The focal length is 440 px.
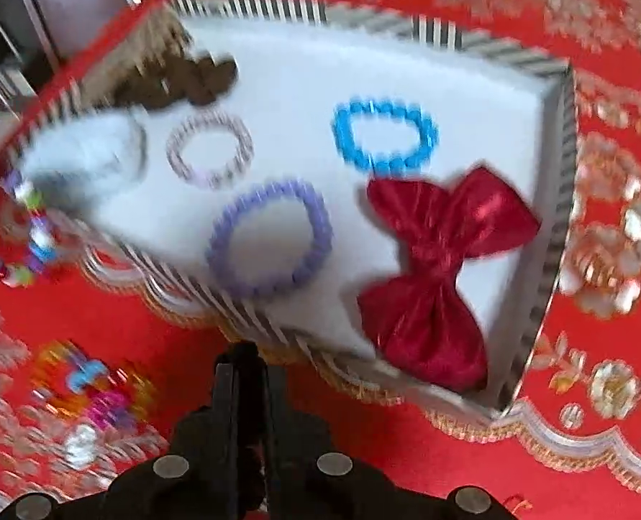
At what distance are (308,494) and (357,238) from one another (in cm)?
15.9

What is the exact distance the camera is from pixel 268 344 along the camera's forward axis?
0.200m

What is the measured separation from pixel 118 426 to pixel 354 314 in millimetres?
123

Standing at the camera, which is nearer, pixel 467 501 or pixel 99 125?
pixel 467 501

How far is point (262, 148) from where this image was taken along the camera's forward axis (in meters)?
0.261

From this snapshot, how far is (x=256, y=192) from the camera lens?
0.796 ft

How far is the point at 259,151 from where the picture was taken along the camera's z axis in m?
0.260

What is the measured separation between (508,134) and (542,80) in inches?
2.07

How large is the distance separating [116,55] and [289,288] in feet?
0.799

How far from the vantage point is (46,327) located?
215mm

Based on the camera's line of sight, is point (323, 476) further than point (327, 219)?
No

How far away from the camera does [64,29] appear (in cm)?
78.4

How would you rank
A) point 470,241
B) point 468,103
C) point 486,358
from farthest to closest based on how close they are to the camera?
point 468,103 > point 470,241 > point 486,358

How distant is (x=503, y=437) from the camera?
169 millimetres

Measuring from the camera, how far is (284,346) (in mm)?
199

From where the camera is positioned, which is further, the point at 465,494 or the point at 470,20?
the point at 470,20

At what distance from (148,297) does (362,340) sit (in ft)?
0.367

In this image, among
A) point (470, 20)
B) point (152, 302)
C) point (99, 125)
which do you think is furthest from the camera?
point (470, 20)

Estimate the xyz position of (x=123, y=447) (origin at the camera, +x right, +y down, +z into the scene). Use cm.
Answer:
(-8.9, 8.9, 17.8)

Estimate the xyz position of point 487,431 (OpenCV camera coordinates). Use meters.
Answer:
(0.074, 0.072, 0.171)

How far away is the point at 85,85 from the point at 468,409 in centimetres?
32.5

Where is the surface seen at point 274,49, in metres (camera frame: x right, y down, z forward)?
(-0.030, -0.163, 0.315)

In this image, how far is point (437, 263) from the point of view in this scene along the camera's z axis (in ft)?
0.622
